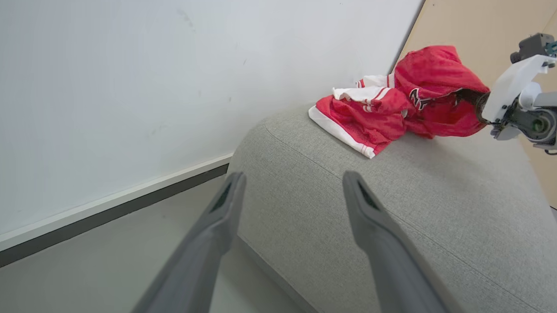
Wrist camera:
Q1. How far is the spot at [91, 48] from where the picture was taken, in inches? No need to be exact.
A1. 15

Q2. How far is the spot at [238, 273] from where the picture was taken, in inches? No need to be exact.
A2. 21

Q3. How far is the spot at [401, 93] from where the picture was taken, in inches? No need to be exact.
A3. 16

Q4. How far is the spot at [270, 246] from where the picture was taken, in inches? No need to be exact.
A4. 17

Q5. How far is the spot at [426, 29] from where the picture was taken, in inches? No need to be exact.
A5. 52

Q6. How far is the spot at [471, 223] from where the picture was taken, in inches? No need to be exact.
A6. 12

